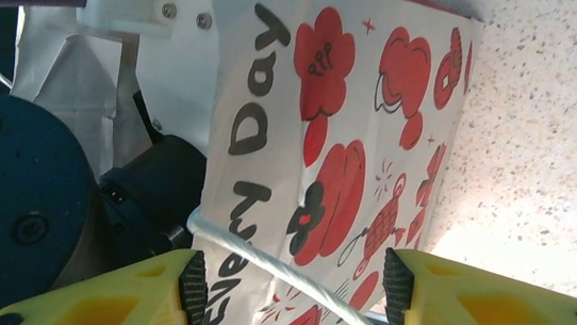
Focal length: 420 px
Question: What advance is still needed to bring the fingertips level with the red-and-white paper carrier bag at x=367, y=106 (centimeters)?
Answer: 9.5 cm

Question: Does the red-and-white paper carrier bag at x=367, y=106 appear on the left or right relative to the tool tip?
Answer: right

